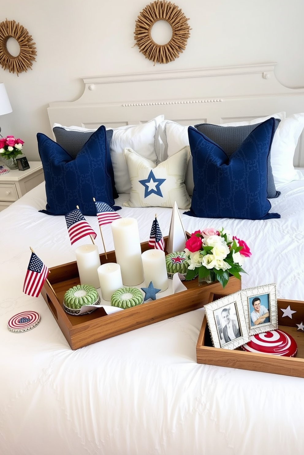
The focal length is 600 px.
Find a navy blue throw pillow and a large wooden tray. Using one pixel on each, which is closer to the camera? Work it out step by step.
Navy blue throw pillow: pixel (231, 176), depth ≈ 259.0 cm
Large wooden tray: pixel (127, 316), depth ≈ 195.1 cm
Compare the depths: 195.1 < 259.0
Closer to the camera: large wooden tray
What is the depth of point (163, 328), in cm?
197.5
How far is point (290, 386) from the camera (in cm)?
173.4
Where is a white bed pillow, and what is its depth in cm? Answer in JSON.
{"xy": [181, 140], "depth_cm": 296.0}
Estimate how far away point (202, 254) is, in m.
1.971
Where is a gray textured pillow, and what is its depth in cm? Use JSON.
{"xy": [234, 142], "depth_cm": 271.3}
